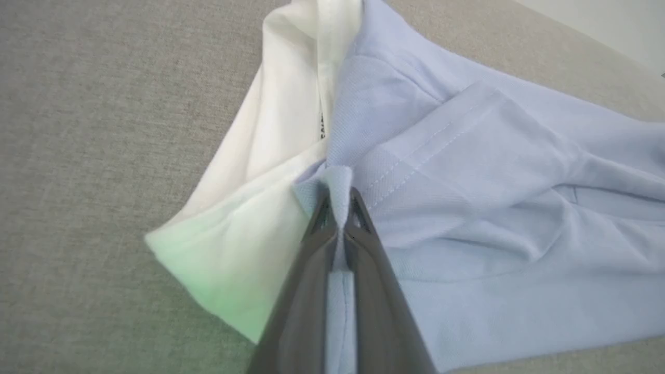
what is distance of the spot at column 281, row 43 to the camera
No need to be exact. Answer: I'd estimate 15 centimeters.
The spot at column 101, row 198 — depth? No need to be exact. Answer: 11 centimeters, roughly.
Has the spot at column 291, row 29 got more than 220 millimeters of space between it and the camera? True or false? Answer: False
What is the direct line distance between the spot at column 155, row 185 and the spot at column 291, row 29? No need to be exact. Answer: Roughly 11 centimeters.
